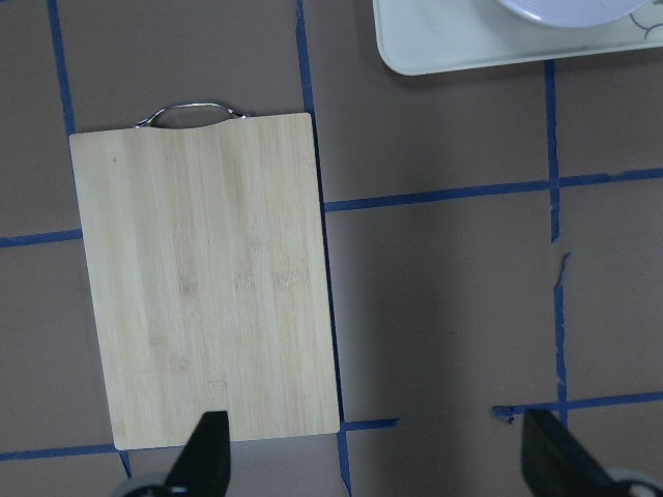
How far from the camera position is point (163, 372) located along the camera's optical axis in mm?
504

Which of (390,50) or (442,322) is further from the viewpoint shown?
(442,322)

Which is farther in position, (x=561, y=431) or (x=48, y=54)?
(x=48, y=54)

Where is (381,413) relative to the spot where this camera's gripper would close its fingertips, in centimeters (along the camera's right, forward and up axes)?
(3.9, 35.8, -11.9)

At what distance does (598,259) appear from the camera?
1.622 ft

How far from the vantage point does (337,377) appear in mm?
513

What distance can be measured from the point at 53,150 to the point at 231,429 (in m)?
0.340

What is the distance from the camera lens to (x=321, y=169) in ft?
1.591

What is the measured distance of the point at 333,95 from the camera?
476 mm

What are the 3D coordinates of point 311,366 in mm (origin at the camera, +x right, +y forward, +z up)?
(-24, 504, -121)

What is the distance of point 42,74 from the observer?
0.473 metres

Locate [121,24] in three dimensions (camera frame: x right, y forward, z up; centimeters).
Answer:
(-20.7, 46.7, 22.1)

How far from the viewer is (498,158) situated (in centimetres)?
48.2

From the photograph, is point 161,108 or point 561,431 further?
point 161,108

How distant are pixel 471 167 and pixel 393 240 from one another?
0.108m

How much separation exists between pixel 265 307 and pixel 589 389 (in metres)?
0.357

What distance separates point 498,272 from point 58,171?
0.461m

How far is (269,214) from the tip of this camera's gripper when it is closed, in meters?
0.347

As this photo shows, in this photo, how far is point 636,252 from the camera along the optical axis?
494 millimetres

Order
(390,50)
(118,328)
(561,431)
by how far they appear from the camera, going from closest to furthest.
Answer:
(561,431), (390,50), (118,328)

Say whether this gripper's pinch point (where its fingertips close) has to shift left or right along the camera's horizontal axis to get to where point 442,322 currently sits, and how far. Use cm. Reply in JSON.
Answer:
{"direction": "right", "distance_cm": 10.2}

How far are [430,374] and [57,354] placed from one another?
1.305 feet

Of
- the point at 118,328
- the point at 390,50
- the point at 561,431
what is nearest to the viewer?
the point at 561,431

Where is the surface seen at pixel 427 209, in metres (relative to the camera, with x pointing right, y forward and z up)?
(0.095, 0.489, 0.042)

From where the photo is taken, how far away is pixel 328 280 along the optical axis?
49.9 centimetres

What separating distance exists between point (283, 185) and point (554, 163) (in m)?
0.273

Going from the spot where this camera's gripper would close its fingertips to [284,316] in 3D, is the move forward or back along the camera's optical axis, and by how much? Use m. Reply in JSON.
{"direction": "forward", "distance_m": 0.337}
